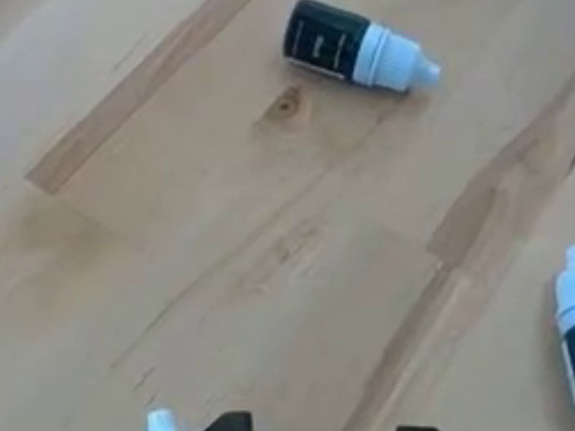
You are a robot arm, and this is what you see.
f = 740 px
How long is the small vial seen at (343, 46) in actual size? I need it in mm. Estimated 48 mm.
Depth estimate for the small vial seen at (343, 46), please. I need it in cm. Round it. Around 22 cm.
